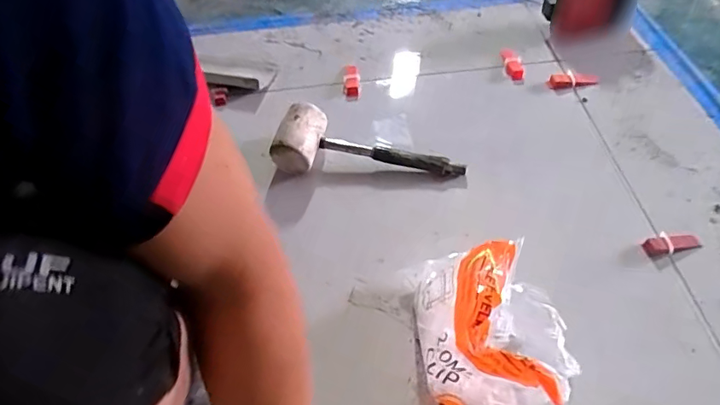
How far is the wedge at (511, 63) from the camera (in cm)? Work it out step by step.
Opposite edges: (508, 49), (518, 81)
True size ≈ 6.2 cm
Size in the image = √((518 - 508)² + (81 - 49)²) = 34 px
Focal length ≈ 500 px
Depth = focal length × true size / size in the image = 500 × 6.2 / 34 = 91.2 cm
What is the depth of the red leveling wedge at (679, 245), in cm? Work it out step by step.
Opposite edges: (643, 250), (696, 237)
True size ≈ 7.1 cm
Size in the image = √((696 - 643)² + (250 - 237)²) = 55 px
Depth = focal length × true size / size in the image = 500 × 7.1 / 55 = 64.5 cm
